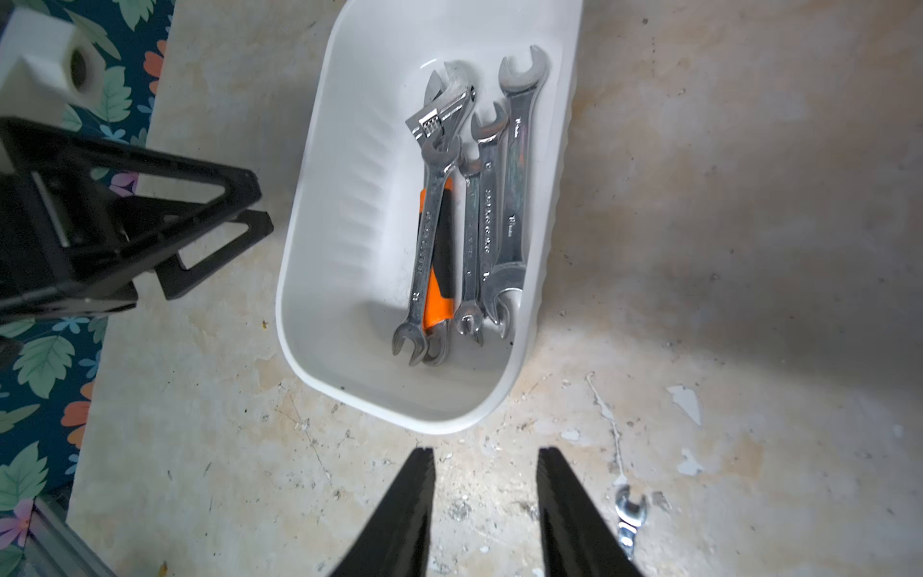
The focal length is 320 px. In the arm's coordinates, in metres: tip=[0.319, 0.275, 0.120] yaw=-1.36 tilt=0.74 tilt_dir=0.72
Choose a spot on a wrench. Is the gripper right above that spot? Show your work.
Wrench: pixel (520, 87)
Going straight down, the gripper lands at: (541, 406)
Offset right in the picture: about -0.005 m
Offset up in the picture: about 0.191 m
Picture right, in the arm's axes = (cos(yaw), sin(yaw)) = (cos(-1.36), sin(-1.36)) = (0.209, -0.978)
Picture up, in the arm's axes = (-sin(yaw), cos(yaw)) = (0.978, 0.209)
Move = offset right * picture right + offset up * picture up = -0.005 * (0.209, -0.978) + 0.191 * (0.978, 0.209) = (0.186, 0.045) m
Goal = tip + move = (0.319, 0.275) + (0.186, 0.045) = (0.505, 0.320) m
Length of the move = sqrt(0.186^2 + 0.045^2) = 0.191 m
Lined up (within 0.02 m)? 0.191 >= 0.02, so no
